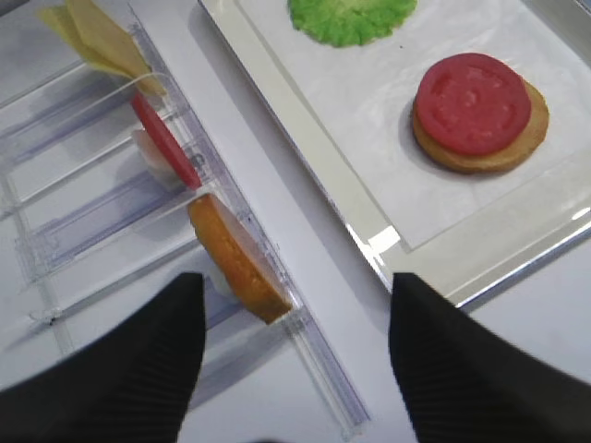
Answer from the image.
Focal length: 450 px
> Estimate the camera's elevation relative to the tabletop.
The camera is at 0.340 meters.
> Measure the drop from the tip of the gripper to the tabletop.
The tips are 0.217 meters up.
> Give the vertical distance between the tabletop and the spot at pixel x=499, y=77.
Its height is 0.023 meters.
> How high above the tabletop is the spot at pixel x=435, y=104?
It's 0.024 meters up.
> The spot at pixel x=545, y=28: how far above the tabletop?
It's 0.000 meters up.
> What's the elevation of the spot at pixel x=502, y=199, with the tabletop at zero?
Its height is 0.000 meters.
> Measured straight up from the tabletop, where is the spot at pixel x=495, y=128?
Its height is 0.023 meters.
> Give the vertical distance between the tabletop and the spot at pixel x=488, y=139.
It's 0.023 meters up.
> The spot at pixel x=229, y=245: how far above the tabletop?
Its height is 0.100 meters.
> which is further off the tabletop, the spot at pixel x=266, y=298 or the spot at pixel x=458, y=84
It's the spot at pixel x=266, y=298.
